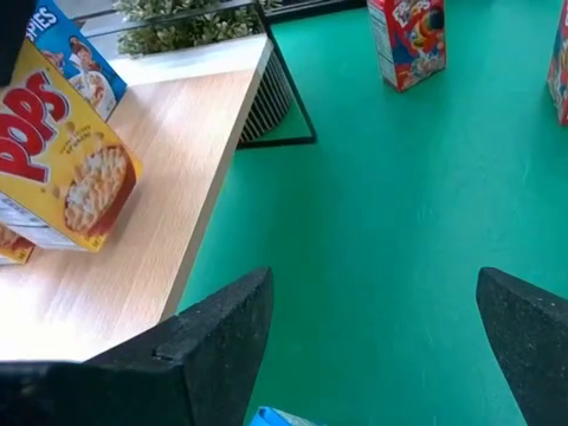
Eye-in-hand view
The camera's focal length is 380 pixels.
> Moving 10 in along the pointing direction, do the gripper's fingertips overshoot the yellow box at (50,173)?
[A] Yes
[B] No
[A]
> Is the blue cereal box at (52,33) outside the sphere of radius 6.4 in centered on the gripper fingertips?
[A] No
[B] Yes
[B]
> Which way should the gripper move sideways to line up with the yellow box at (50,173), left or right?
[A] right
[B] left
[B]
